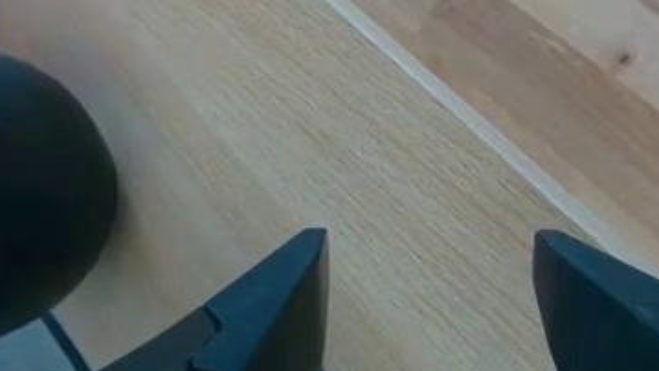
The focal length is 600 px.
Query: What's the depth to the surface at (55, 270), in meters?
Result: It's about 0.204 m away.
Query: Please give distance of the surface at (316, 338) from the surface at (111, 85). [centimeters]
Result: 17.0 cm or so.
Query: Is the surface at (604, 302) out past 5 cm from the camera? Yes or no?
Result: yes
